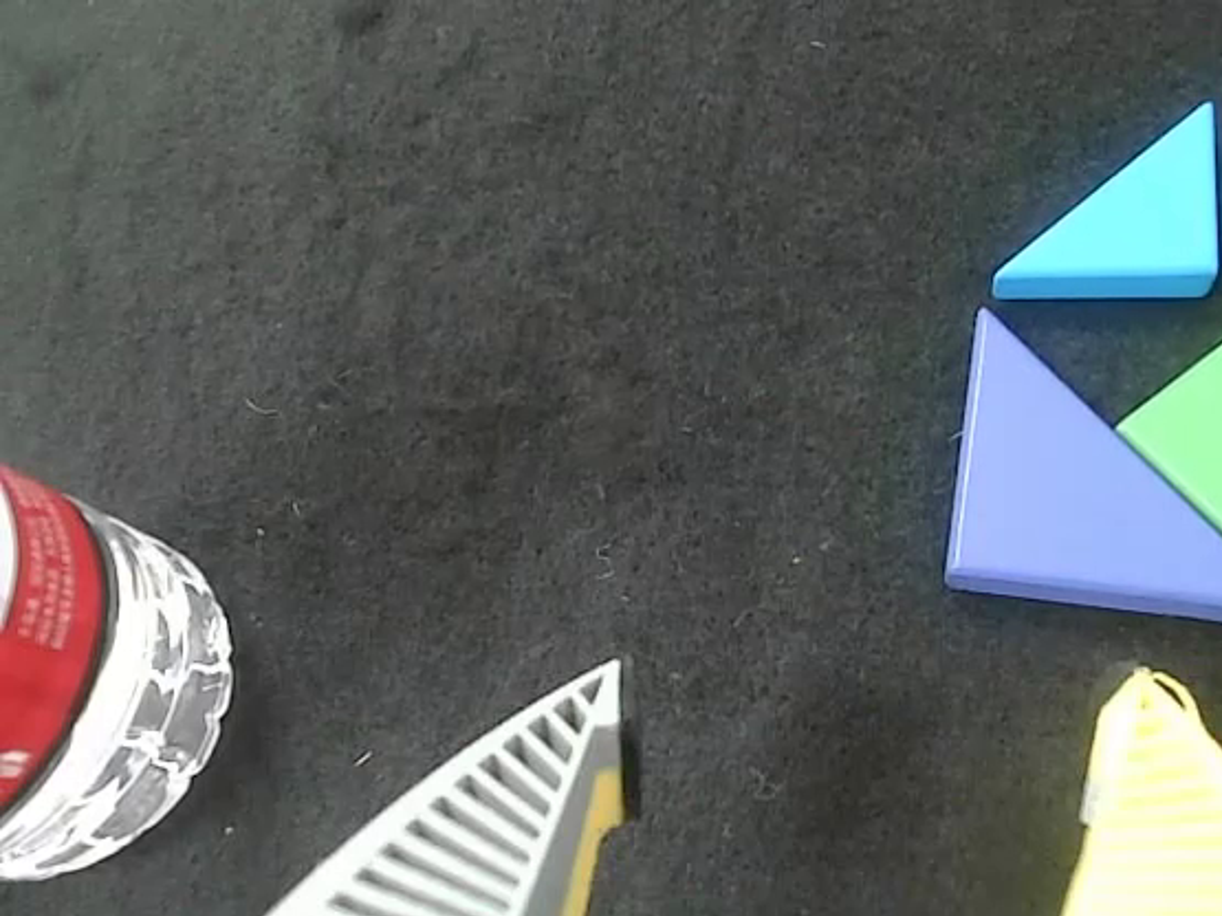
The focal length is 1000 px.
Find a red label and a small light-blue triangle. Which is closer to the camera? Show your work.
Red label: pixel (40, 639), depth ≈ 13.3 cm
Small light-blue triangle: pixel (1132, 221), depth ≈ 16.2 cm
Compare the depths: 13.3 < 16.2
Closer to the camera: red label
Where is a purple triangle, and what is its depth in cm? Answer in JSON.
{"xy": [1064, 509], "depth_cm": 14.7}
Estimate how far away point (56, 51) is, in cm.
24.8
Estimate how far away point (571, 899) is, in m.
0.099
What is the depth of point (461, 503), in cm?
18.1
